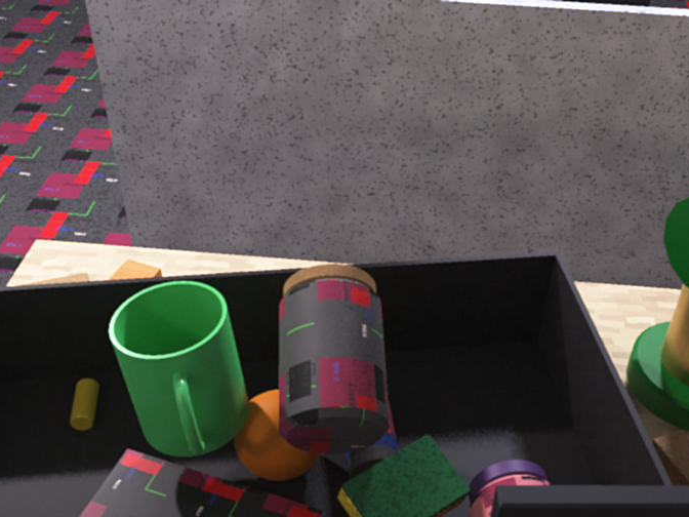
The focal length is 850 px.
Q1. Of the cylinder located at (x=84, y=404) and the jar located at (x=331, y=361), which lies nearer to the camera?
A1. The jar

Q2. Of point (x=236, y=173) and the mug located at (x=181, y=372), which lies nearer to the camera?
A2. The mug located at (x=181, y=372)

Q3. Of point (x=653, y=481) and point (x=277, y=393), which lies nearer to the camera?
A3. Point (x=653, y=481)

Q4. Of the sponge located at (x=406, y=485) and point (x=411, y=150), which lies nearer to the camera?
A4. The sponge located at (x=406, y=485)

